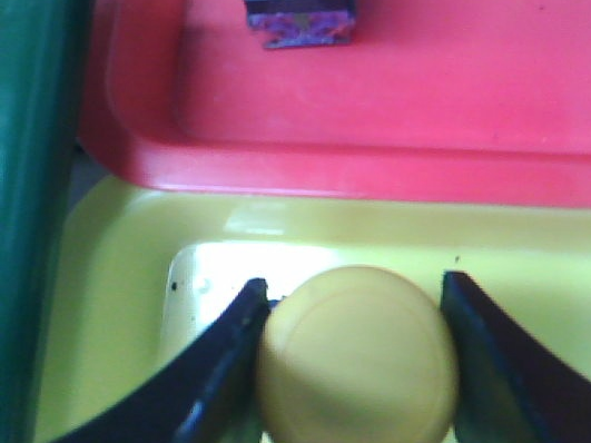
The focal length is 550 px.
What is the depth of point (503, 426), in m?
0.074
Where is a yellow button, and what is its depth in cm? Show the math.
Location: (357, 364)
Opposite edges: (258, 357), (455, 357)
Size in pixels = 455 - 258 = 197 px
Actual size ≈ 3.3 cm
Distance = focal length * actual size / size in pixels = 550 * 3.3 / 197 = 9.2 cm
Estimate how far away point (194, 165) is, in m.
0.163
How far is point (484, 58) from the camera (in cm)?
20.3
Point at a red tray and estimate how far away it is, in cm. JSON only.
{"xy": [528, 61], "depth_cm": 20.2}
